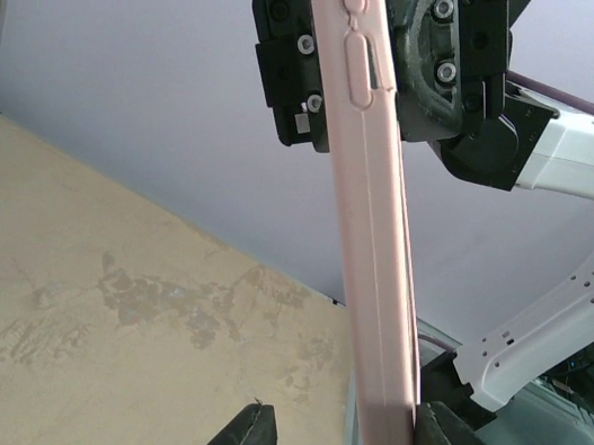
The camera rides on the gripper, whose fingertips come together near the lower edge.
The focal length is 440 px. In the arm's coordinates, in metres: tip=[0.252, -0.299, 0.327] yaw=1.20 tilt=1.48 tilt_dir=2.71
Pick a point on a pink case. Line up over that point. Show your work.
Pink case: at (351, 27)
Spot straight below the gripper: (344, 427)
Offset right in the image ~ -0.036 m
Offset up in the image ~ 0.023 m
Image right, in the arm's axes = (cos(yaw), sin(yaw)) = (cos(1.20), sin(1.20)) = (0.362, 0.932)
Image up, in the arm's axes = (-sin(yaw), cos(yaw)) = (-0.932, 0.362)
Move = offset right * image right + offset up * image up = -0.036 * (0.362, 0.932) + 0.023 * (-0.932, 0.362) = (-0.034, -0.025) m
Target = tip + move = (0.252, -0.299) + (-0.034, -0.025) = (0.218, -0.324) m
Length of the move = sqrt((-0.034)**2 + (-0.025)**2) = 0.042 m
Lined up to begin with (within 0.02 m)? 0.042 >= 0.02, so no
